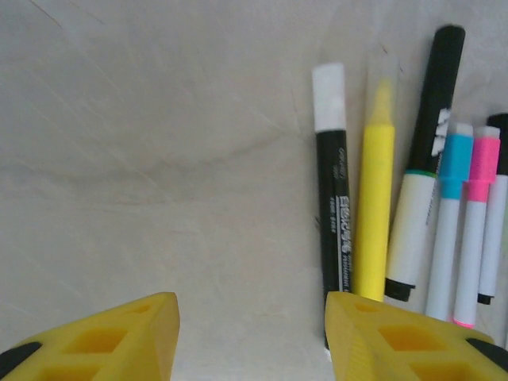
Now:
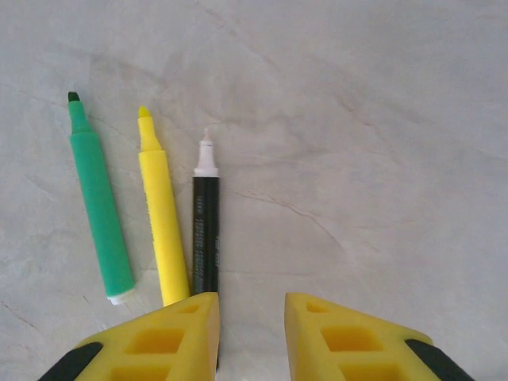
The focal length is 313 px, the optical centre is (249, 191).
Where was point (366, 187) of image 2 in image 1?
out of view
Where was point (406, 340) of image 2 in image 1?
on the gripper
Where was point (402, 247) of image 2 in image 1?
[133, 15]
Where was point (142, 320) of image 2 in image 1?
on the gripper
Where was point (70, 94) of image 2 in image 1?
out of view
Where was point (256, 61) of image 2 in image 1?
out of view
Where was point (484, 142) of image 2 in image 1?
out of view
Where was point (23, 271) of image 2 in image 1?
out of view
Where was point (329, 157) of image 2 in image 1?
out of view
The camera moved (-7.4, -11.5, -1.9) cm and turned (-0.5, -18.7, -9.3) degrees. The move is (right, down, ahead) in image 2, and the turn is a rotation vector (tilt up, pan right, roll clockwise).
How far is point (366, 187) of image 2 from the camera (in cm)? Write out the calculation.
In image 1: out of view, so can't triangulate
Depth ≈ 16.8 cm
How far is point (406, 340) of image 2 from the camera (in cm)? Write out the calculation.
In image 1: it moves with the camera, so can't triangulate
Depth ≈ 6.2 cm
